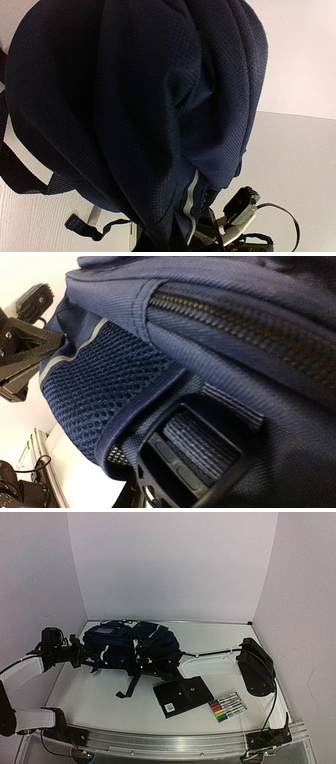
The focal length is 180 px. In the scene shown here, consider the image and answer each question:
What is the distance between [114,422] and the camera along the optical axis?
0.07 metres

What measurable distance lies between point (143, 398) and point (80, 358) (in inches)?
2.18

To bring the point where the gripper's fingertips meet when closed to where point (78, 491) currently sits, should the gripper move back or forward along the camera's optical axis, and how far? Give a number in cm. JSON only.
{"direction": "forward", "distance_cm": 17.8}

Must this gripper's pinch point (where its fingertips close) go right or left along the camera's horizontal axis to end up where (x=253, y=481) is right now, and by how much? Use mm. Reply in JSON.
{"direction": "right", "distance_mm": 29}

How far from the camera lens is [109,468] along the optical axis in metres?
0.07

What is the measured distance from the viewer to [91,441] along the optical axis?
0.246 ft

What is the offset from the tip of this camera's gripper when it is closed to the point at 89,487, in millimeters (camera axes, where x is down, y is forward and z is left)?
(135, 171, 135)

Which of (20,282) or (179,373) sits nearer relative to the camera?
(179,373)

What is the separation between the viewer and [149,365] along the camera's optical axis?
0.259 feet

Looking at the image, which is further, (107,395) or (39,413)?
(39,413)

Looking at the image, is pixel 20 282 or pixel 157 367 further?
pixel 20 282

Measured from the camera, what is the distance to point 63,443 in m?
0.36

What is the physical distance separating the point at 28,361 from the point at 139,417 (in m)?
0.12

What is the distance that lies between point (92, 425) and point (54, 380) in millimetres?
46

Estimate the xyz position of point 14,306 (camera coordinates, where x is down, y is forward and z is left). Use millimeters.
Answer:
(-92, 153, 182)

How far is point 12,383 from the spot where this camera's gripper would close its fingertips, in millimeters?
164

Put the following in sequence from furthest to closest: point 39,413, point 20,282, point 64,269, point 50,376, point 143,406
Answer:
point 39,413 → point 64,269 → point 20,282 → point 50,376 → point 143,406

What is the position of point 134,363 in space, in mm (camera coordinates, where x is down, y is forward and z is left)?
(-9, 83, 14)

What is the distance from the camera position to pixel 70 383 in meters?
0.09

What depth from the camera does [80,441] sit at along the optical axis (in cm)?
7.8

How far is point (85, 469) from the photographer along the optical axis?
0.29 metres

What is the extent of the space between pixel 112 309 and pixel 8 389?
155 millimetres

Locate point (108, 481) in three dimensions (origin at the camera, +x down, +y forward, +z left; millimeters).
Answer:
(160, 253, 89)

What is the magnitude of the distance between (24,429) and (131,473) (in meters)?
0.50

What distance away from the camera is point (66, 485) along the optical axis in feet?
0.96

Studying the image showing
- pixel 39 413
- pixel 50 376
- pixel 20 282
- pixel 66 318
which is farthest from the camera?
pixel 39 413

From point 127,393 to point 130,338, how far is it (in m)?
0.03
